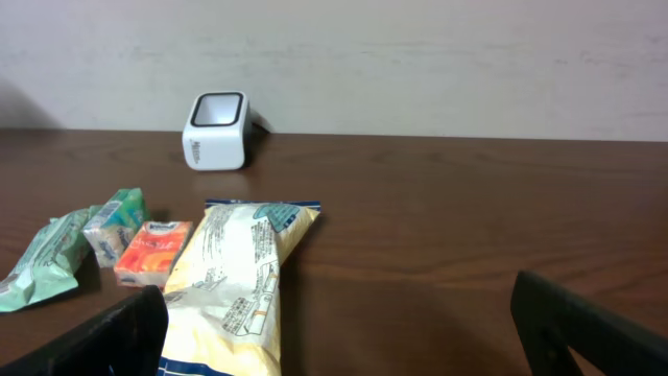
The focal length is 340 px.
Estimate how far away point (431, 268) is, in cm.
32.9
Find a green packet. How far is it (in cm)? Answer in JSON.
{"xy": [40, 278], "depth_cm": 29.1}
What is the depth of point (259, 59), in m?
0.56
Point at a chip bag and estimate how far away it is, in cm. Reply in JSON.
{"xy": [221, 288], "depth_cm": 26.2}
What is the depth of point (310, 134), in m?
0.62
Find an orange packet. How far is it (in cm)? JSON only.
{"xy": [142, 266], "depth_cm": 30.2}
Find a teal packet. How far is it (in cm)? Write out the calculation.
Location: (112, 228)
Edges: (94, 251), (143, 198)
Span in pixels = sqrt((143 - 94)^2 + (251 - 198)^2) = 72 px
Real span ≈ 7.0 cm
Depth = focal length * real span / span in pixels = 340 * 7.0 / 72 = 33.1 cm
